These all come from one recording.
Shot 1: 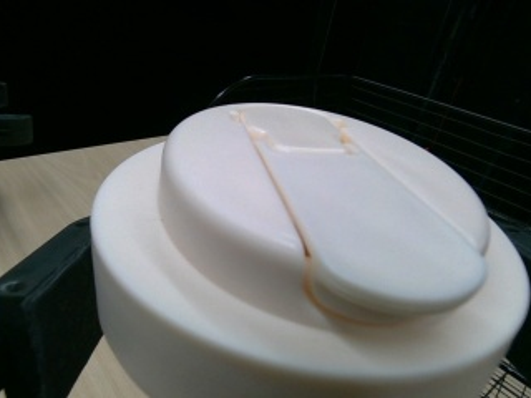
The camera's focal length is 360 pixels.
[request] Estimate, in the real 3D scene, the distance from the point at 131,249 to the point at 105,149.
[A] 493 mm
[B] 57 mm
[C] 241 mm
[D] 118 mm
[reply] A
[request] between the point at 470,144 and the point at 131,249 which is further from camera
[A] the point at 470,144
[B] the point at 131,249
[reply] A
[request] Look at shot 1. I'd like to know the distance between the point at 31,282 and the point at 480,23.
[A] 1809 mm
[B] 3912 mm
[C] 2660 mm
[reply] A
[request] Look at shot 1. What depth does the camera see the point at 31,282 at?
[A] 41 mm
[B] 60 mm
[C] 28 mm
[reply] B
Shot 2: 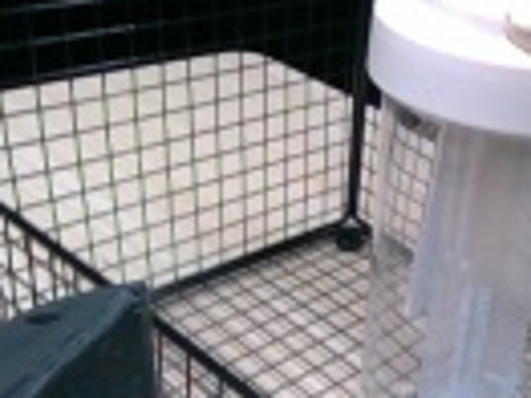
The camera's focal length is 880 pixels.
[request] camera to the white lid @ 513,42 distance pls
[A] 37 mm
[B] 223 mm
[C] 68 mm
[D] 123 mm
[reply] B
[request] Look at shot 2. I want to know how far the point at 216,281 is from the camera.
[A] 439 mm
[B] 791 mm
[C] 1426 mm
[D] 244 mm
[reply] A
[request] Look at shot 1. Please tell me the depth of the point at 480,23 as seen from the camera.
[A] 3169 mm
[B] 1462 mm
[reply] B
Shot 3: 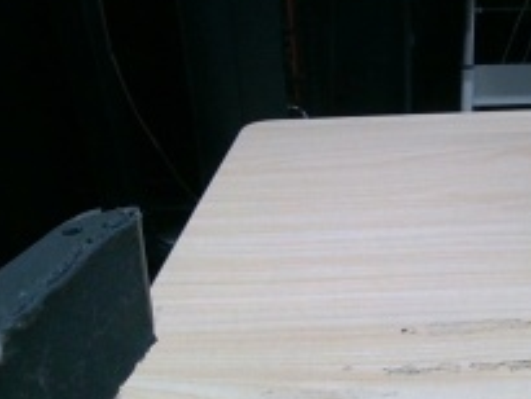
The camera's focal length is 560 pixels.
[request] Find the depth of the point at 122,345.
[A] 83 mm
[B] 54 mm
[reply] A
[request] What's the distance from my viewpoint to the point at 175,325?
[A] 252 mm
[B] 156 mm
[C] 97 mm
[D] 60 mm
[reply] A
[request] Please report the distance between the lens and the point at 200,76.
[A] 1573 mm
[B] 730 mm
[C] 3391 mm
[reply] A
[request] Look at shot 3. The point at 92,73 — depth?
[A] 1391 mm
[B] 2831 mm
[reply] A
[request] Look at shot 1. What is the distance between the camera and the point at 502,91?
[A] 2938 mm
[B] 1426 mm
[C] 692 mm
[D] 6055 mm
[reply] B
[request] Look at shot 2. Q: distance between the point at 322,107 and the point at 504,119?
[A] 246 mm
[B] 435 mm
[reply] B
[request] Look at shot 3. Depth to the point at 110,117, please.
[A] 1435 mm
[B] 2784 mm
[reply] A
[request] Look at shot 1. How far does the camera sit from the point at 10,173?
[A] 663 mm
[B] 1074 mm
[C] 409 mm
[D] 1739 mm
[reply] C
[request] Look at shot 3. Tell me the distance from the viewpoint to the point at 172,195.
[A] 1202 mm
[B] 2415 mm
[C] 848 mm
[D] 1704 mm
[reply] D
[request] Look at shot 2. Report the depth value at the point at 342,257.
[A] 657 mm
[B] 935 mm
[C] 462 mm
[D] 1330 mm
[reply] C
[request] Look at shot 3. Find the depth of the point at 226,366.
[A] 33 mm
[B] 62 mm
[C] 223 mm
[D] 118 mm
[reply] C
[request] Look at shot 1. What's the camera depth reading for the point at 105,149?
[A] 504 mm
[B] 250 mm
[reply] A
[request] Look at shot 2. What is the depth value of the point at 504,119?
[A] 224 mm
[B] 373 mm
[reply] A
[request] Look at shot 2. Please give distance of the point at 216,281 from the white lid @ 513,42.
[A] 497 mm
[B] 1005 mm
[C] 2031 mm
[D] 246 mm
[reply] D
